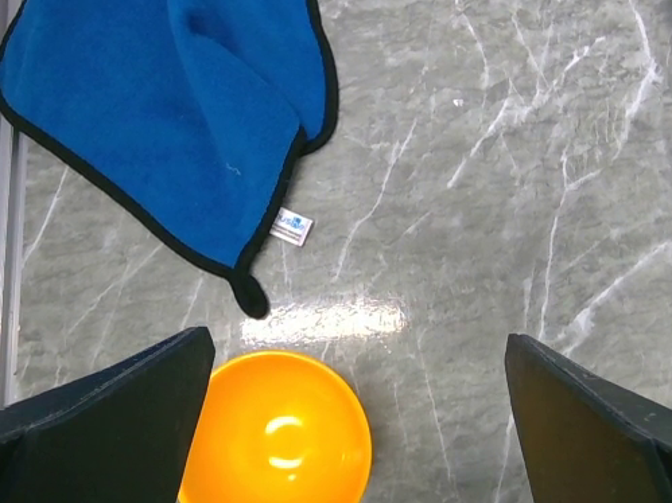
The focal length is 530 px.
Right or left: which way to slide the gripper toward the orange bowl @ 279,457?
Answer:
left
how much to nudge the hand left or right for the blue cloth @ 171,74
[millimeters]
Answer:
left: 152 millimeters
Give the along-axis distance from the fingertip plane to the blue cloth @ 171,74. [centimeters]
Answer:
28.4 centimeters
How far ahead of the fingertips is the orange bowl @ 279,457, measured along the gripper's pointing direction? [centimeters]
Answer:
4.2 centimeters
